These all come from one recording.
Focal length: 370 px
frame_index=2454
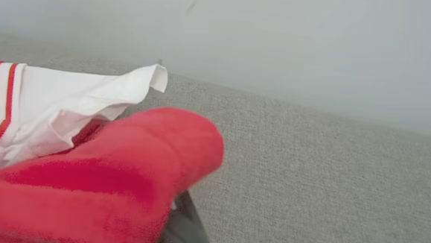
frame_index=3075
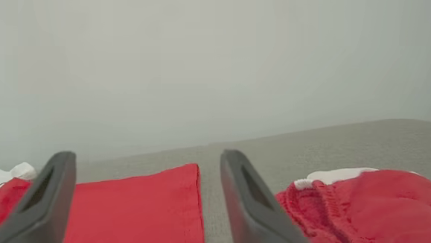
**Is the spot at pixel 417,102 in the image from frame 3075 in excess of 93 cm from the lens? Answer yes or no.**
no

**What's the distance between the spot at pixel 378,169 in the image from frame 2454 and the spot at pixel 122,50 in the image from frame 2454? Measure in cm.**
32.6 cm

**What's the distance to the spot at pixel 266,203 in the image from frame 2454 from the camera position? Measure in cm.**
25.5 cm

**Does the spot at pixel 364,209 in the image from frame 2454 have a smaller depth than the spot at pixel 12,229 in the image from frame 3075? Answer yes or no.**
no

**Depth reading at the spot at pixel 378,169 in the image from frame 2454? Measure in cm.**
31.5 cm

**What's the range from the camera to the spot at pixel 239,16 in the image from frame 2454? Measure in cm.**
42.1 cm

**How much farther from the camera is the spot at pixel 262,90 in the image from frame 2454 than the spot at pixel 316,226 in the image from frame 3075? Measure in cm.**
17.6 cm

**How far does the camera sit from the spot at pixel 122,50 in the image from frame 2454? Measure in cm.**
47.4 cm

